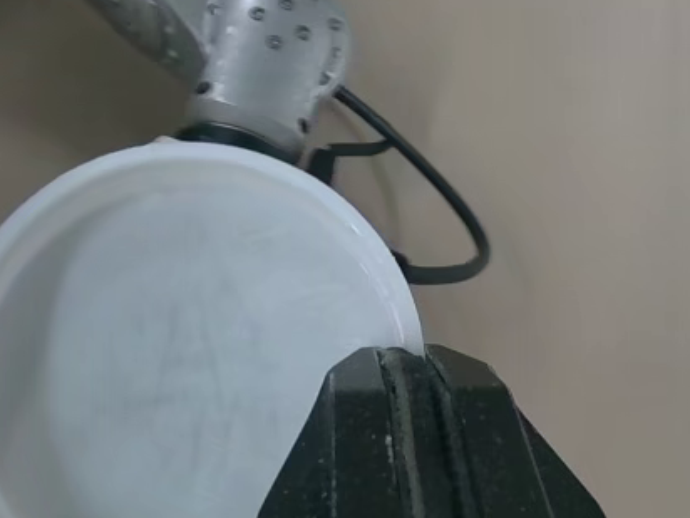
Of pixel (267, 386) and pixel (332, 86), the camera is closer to pixel (267, 386).
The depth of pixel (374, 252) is 0.11 m.
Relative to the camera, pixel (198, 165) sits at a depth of 0.10 m.
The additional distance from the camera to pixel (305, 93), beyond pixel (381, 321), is 0.13 m.
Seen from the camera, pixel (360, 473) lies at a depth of 0.06 m.
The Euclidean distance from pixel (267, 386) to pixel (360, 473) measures 0.05 m.
